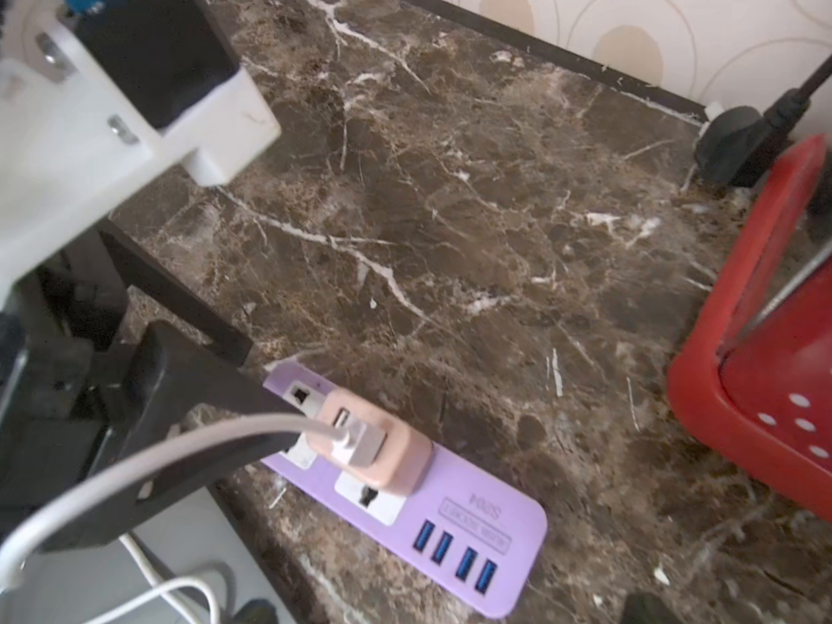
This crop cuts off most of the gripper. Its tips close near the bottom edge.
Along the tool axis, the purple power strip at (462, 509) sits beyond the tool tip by 3.6 inches.
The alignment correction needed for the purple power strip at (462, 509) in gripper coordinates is 0.2 inches right and 2.3 inches down.
